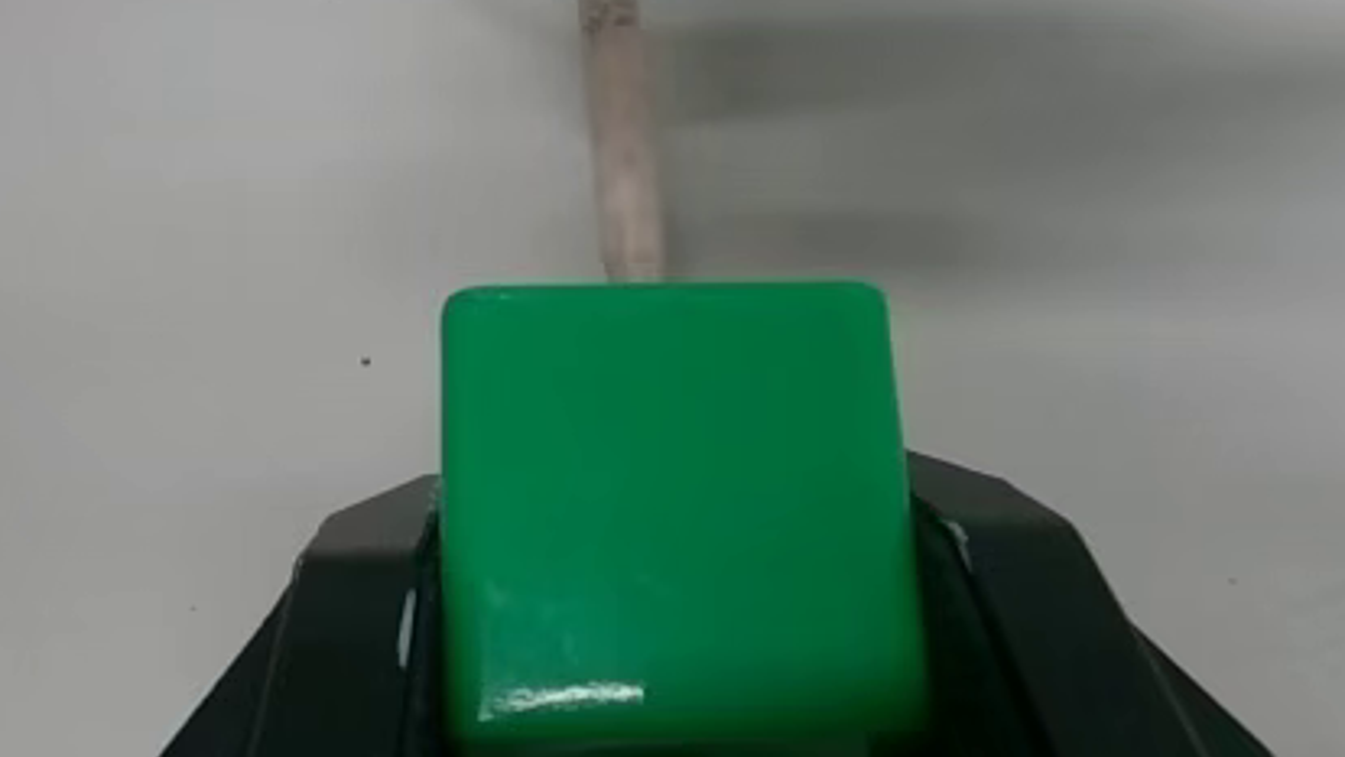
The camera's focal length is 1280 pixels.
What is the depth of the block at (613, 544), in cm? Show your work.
Real size: about 2.8 cm
Opposite edges: (442, 548), (910, 539)
Apparent size = sqrt((910 - 442)^2 + (548 - 539)^2) = 468 px
Distance = focal length * real size / apparent size = 1280 * 2.8 / 468 = 7.7 cm
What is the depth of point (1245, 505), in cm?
10.5
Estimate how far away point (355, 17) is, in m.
0.14
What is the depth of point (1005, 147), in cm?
12.2
